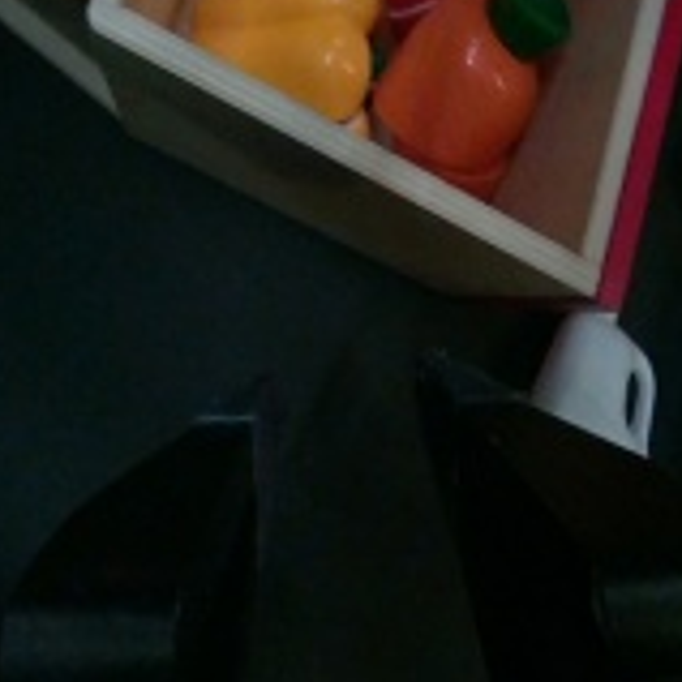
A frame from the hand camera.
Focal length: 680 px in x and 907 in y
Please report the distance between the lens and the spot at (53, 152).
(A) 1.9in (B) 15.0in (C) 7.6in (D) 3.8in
C

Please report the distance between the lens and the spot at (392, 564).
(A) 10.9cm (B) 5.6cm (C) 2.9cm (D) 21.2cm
D

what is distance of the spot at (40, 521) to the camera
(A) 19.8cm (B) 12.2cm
A

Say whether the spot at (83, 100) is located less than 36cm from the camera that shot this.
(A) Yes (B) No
A

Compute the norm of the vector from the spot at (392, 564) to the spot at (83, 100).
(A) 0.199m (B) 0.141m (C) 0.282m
B

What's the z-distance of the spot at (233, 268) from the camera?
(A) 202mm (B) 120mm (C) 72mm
A

